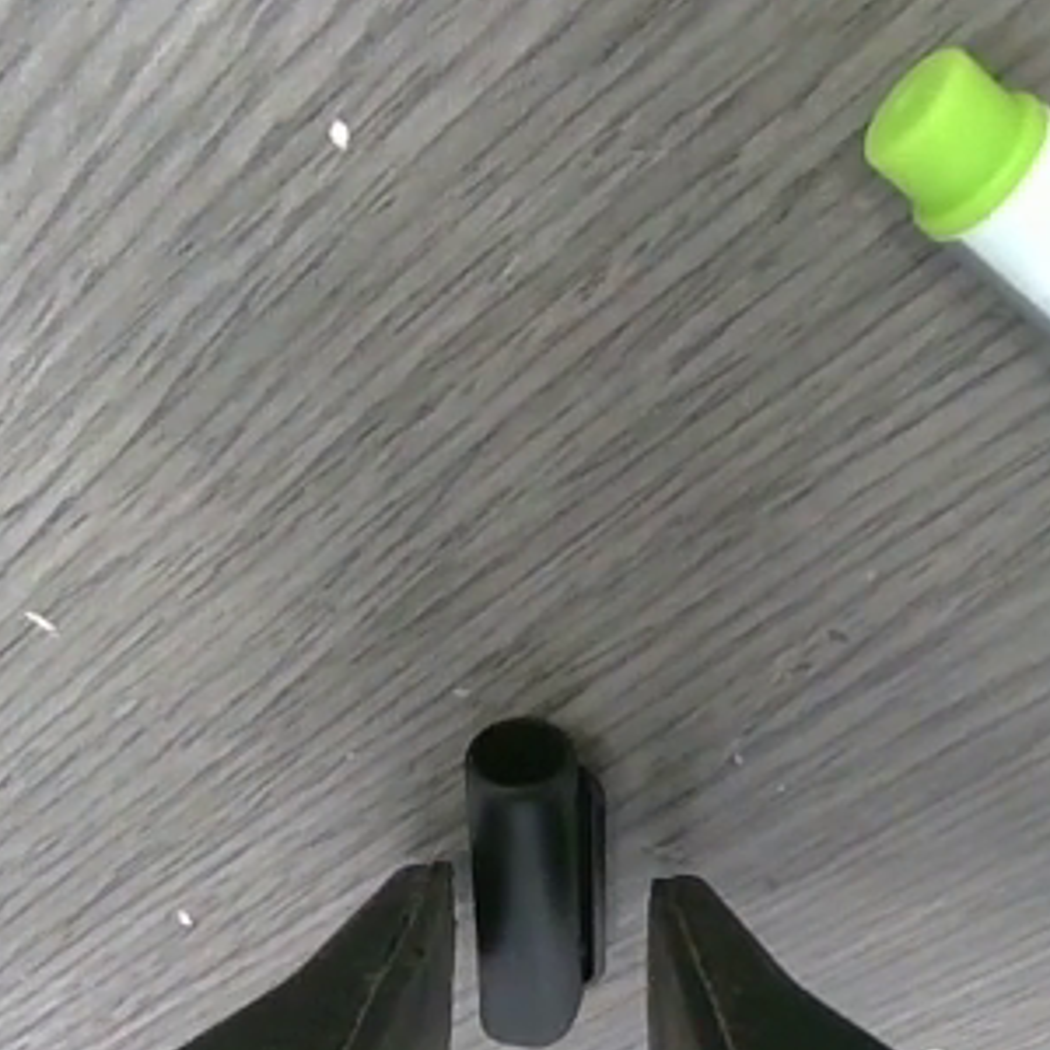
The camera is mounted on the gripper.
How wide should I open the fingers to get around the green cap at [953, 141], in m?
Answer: 0.010 meters
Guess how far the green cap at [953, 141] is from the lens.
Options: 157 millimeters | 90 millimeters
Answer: 90 millimeters
